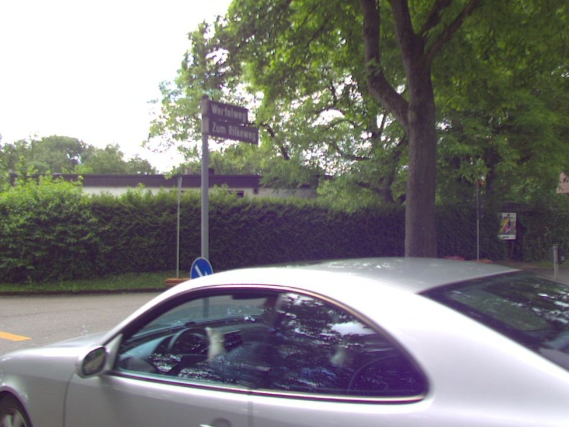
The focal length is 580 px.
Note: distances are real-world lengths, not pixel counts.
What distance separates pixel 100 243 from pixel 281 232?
18.5 ft

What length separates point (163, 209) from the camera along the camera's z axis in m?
17.3

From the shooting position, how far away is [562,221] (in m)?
22.9

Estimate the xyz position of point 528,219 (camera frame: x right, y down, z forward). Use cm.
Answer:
(969, 25, 2327)

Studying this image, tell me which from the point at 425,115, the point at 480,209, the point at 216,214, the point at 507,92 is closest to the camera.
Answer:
the point at 425,115

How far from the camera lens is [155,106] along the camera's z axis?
2629cm

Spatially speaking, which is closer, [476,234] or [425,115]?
[425,115]

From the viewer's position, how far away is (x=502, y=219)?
2221 cm

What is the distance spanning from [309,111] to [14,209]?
9.44 meters

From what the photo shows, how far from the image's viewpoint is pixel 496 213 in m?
22.0

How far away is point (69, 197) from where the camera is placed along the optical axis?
53.8 ft

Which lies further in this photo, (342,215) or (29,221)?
(342,215)

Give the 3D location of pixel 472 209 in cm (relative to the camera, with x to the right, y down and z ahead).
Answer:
(699, -12, 2177)

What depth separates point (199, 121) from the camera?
89.4 feet

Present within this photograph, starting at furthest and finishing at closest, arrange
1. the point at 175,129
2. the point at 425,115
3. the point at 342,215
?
the point at 175,129 > the point at 342,215 > the point at 425,115

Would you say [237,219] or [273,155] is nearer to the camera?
[237,219]

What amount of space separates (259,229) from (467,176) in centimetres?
664

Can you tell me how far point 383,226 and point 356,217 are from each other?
1074 millimetres

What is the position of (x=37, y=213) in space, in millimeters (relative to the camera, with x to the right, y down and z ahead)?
(-6735, 8, 15787)

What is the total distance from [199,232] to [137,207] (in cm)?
197

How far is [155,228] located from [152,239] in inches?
13.0

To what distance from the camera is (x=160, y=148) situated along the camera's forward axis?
2700 centimetres

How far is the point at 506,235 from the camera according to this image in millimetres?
22773
